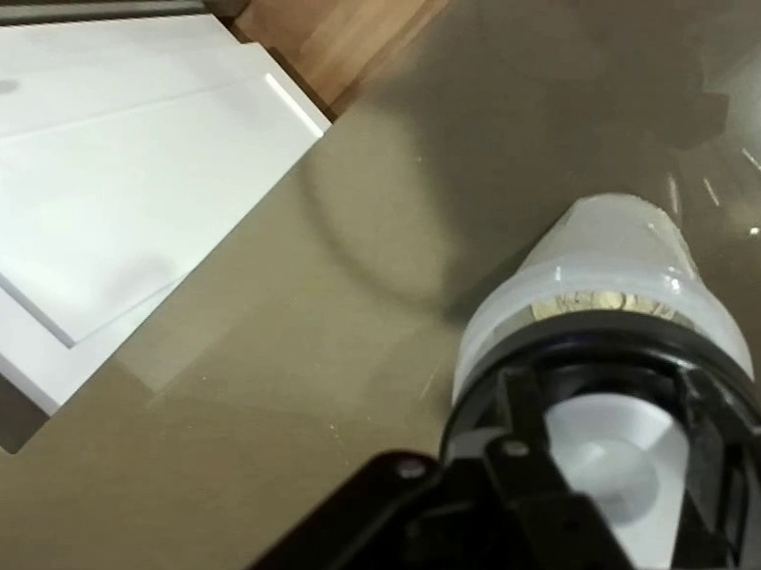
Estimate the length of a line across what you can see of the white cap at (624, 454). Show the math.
Physical size ~ 4.0 cm
Edges: (577, 396), (679, 522)
Size in the image = sqrt((679 - 577)**2 + (522 - 396)**2) = 162 px
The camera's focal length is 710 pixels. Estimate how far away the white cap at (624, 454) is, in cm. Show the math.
Depth = focal length * physical size / size in the image = 710 * 4.0 / 162 = 17.5 cm
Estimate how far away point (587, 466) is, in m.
0.17
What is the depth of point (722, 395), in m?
0.15
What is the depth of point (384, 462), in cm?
11.9
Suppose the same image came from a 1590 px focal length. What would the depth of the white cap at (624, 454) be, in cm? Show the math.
Depth = focal length * physical size / size in the image = 1590 * 4.0 / 162 = 39.3 cm
